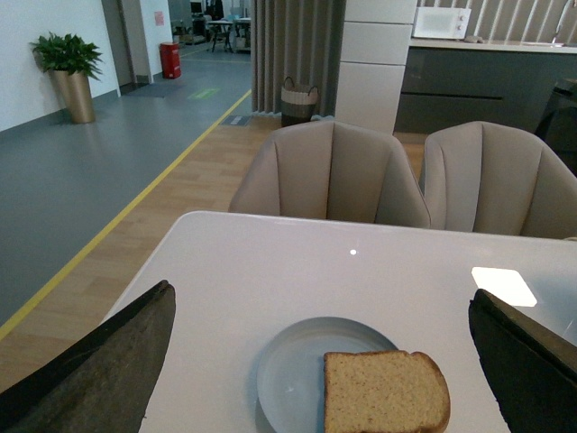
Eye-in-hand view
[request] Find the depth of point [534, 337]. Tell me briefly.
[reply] Estimated at 7.8 cm.
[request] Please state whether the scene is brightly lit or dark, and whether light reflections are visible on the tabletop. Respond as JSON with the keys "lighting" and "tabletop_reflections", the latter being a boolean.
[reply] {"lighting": "brightly lit", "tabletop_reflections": true}
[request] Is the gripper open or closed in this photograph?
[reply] The gripper is open.
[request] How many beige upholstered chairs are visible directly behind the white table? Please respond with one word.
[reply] Two
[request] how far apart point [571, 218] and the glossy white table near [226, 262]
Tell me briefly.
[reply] Somewhere around 85.0 cm.
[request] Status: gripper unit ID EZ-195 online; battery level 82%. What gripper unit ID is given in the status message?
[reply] EZ-195
